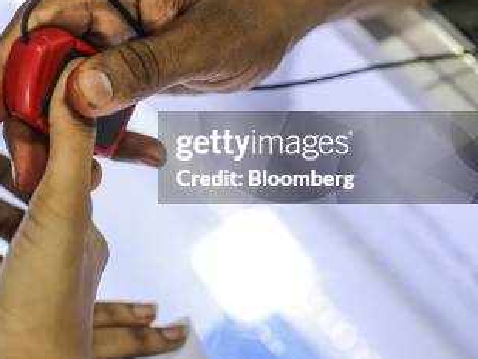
Measured from the camera, the closer of the point at (53, 44) and the point at (183, 231) is the point at (53, 44).
Measured from the camera, the red fingerprint scanner device at (44, 78) is 22.2 inches away.
The red fingerprint scanner device at (44, 78) and the point at (169, 42) sit about 2.4 inches from each other.
As for the point at (320, 50) and the point at (169, 42), the farther away is the point at (320, 50).
The actual distance between the point at (320, 50) and the point at (53, 44) is close to 8.3 inches.
